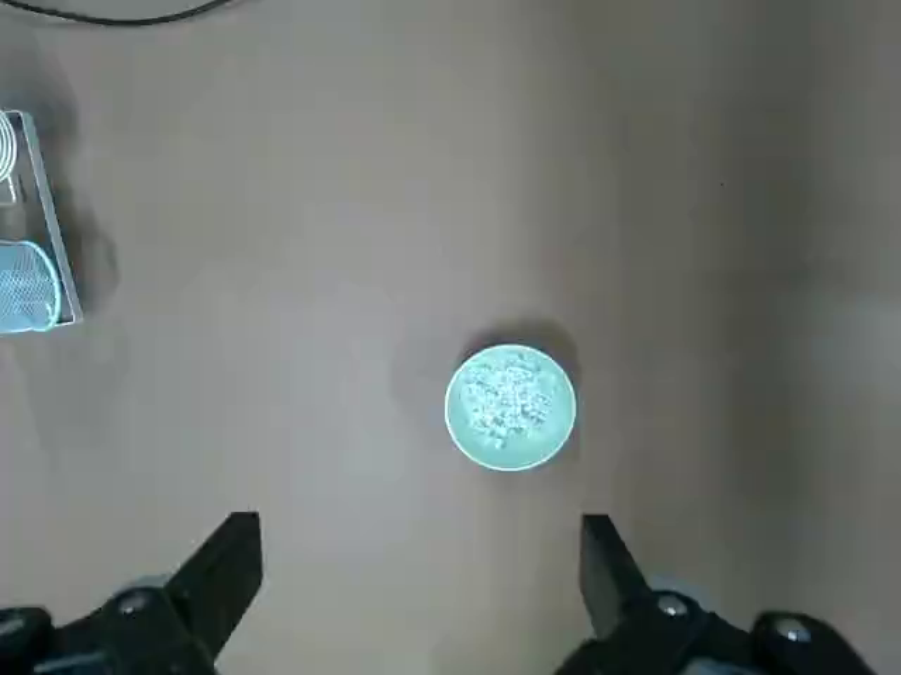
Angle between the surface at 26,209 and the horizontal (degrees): 1
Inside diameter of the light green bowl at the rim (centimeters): 12.6
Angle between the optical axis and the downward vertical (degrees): 8
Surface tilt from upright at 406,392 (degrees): 90
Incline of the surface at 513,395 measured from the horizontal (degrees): 2
